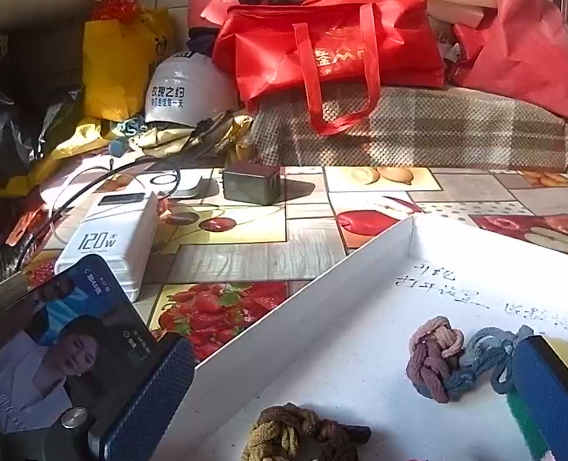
distance camera the white power bank located at (114,238)
Report lengths in centimeters. Just the number.
=> 29.2
distance camera the spot at pixel (206,294)
Report lengths in centimeters. Just the number.
=> 29.0
distance camera the white tray located at (296,301)
Report lengths in centimeters. Just the number.
=> 21.6
distance camera the black charger located at (252,183)
Report lengths in centimeters. Just the number.
=> 45.3
distance camera the spot at pixel (411,40)
Report lengths in centimeters. Just the number.
=> 58.3
distance camera the spot at pixel (377,206)
Report lengths in centimeters. Just the number.
=> 44.8
Would the spot at pixel (226,211) be more than 20 centimeters from the camera in this shot?
=> yes
Which is further into the scene, the spot at pixel (199,234) or the spot at pixel (92,348)?
=> spot at pixel (199,234)
